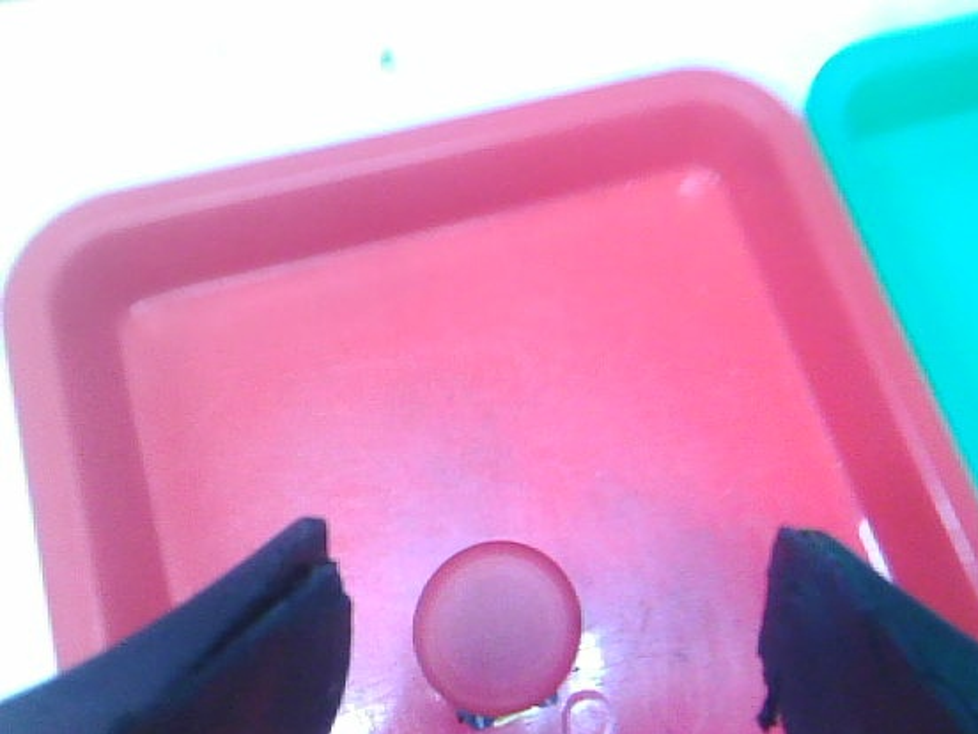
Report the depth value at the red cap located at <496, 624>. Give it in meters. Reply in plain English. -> The red cap located at <496, 624> is at a depth of 0.193 meters.
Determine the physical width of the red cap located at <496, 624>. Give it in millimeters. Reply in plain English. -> The width of the red cap located at <496, 624> is 37 millimeters.
